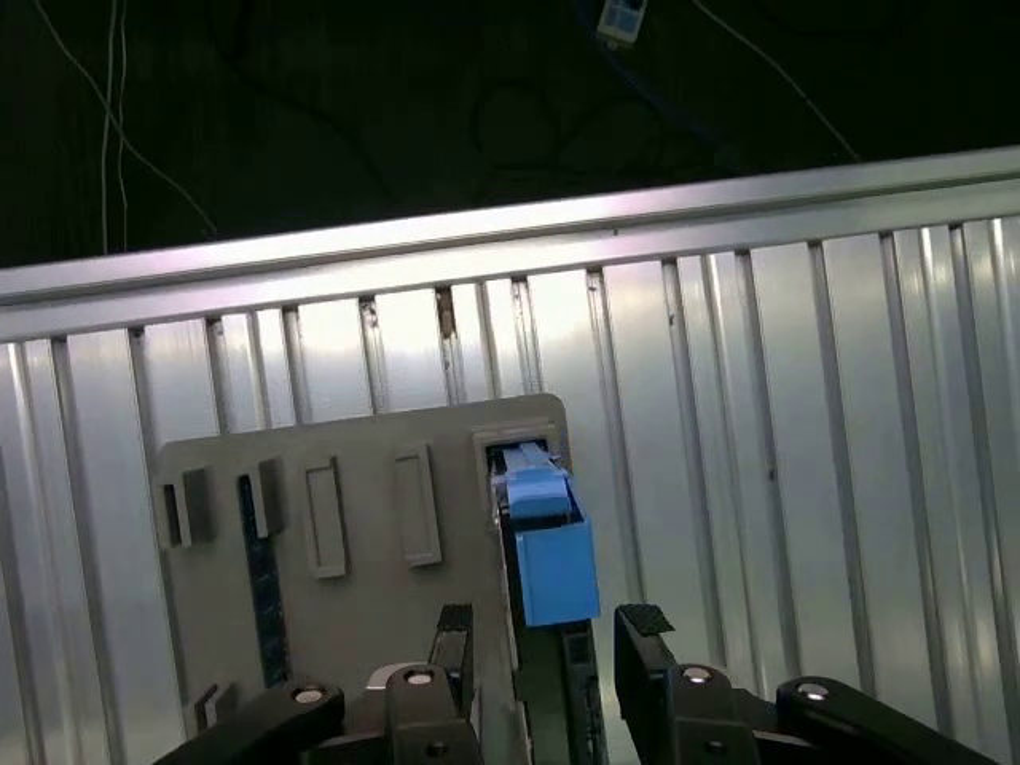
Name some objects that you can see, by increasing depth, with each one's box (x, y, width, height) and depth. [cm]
- blue plastic connector: [502, 443, 97, 183]; 17.1 cm
- gray plastic panel: [153, 394, 416, 368]; 31.9 cm

